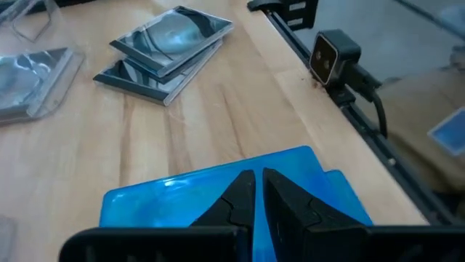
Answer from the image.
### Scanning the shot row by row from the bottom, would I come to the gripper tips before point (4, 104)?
yes

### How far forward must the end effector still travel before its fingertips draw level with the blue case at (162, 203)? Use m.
0.050 meters

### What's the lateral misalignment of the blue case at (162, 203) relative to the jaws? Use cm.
left 6.4 centimeters

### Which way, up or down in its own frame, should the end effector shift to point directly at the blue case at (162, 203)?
down

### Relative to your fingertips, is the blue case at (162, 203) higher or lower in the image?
lower

